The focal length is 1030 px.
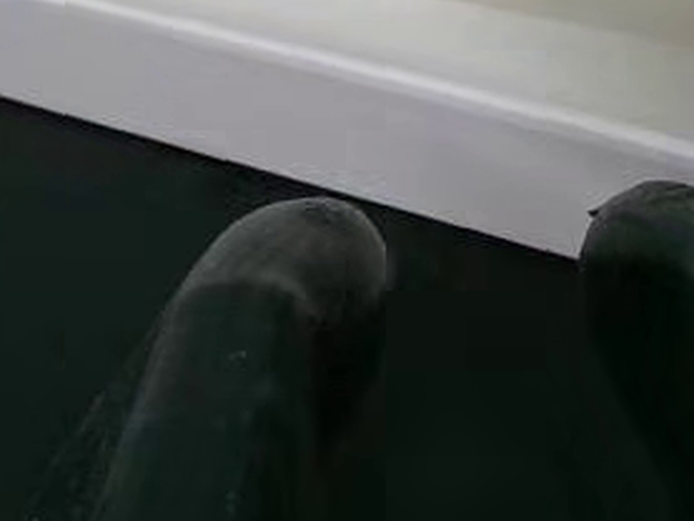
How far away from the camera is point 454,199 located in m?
0.161

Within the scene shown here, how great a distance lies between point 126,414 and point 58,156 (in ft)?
0.502

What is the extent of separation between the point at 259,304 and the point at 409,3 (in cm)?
14.9

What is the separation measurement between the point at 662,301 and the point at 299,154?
0.352 ft

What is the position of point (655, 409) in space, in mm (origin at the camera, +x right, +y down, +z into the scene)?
(25, 12, 84)

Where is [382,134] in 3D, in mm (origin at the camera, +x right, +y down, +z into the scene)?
(6, -20, 162)

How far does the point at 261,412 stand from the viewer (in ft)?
0.212

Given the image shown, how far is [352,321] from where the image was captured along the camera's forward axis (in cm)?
8.7

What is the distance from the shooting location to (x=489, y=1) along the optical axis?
0.205 m

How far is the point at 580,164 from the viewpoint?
142 millimetres

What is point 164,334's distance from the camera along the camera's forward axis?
73mm

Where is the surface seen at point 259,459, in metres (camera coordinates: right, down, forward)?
(-0.005, 0.012, 0.062)

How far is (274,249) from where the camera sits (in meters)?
0.083

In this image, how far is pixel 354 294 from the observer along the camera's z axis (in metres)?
0.089

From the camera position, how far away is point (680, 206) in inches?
3.44
